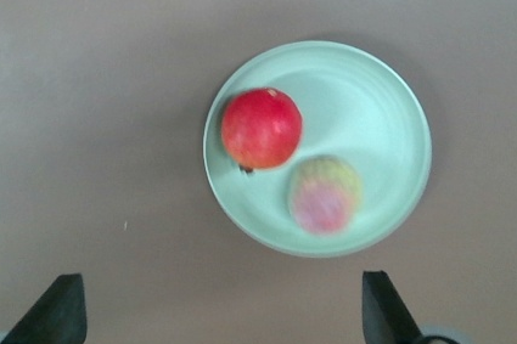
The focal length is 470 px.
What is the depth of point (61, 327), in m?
0.13
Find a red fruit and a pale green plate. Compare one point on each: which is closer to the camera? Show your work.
Red fruit: at (260, 119), depth ≈ 42.7 cm
Pale green plate: at (364, 118), depth ≈ 48.1 cm
Comparison: 42.7 < 48.1
Closer to the camera: red fruit
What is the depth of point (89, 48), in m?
0.50
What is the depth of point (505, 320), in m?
0.52
